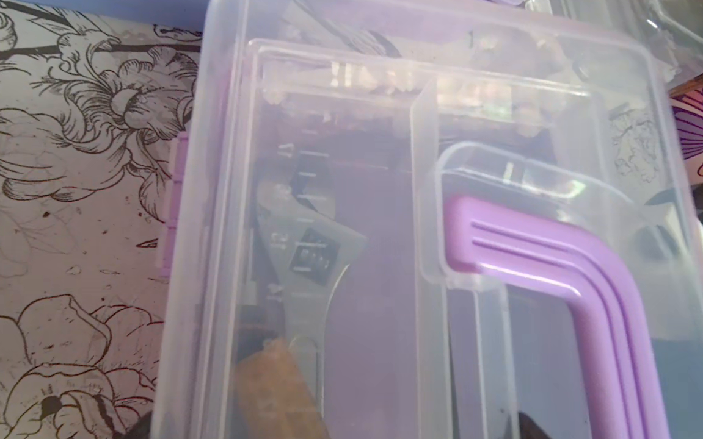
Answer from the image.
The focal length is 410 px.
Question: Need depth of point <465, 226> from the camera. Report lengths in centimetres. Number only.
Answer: 10.3

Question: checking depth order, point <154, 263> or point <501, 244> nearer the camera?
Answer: point <501, 244>

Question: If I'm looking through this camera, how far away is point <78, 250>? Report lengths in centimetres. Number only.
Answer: 17.0

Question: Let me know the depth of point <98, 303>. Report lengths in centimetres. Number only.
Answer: 17.0

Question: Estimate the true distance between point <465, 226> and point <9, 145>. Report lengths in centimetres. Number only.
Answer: 18.2

